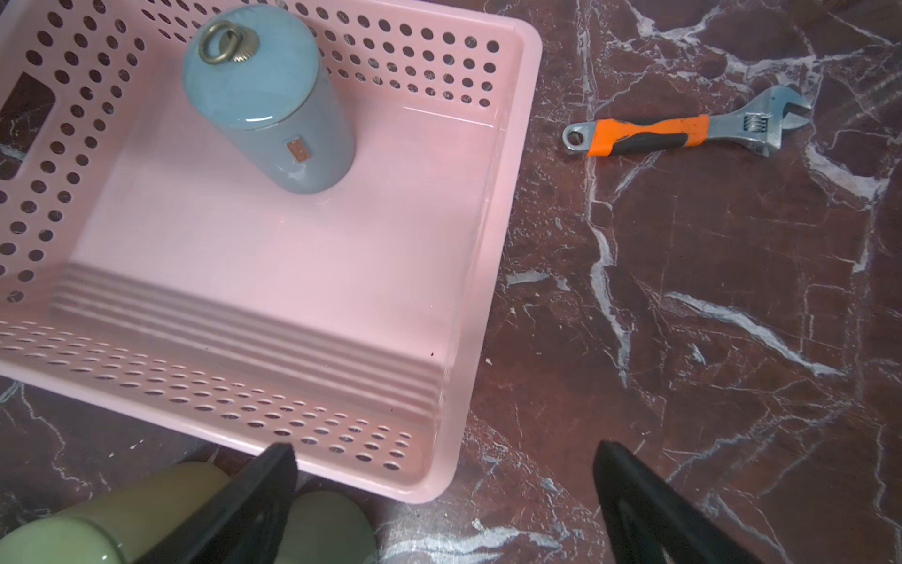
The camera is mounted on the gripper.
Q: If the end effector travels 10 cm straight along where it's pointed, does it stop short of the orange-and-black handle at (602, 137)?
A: yes
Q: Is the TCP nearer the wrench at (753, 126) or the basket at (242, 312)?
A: the basket
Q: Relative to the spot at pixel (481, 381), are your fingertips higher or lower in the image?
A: lower
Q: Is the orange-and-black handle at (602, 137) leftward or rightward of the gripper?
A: right
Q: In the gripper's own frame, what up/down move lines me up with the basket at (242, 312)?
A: 4.4 cm down
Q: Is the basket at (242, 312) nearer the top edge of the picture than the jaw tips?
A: yes
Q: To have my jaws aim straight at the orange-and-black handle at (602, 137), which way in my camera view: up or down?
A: up
